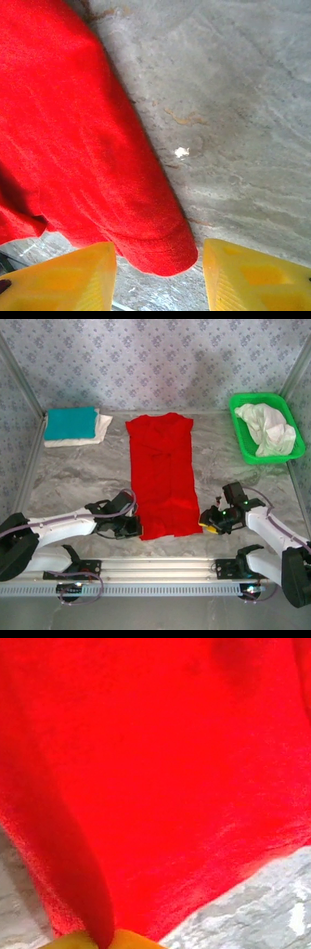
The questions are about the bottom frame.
**I'd like the distance from the camera to the point at (270, 922).
a: 11.2 cm
b: 18.0 cm**
b

**How far is the point at (286, 643) to the red t-shirt at pixel (155, 719)?
a: 6.2 cm
b: 9.8 cm
c: 4.0 cm
d: 15.3 cm**
c

**Depth to the red t-shirt at pixel (155, 719), please.
a: 4.4 cm
b: 9.6 cm**
b

**How do the point at (231, 908) and the point at (102, 882) compare, which is closer to the camera?
a: the point at (231, 908)
b: the point at (102, 882)**
b

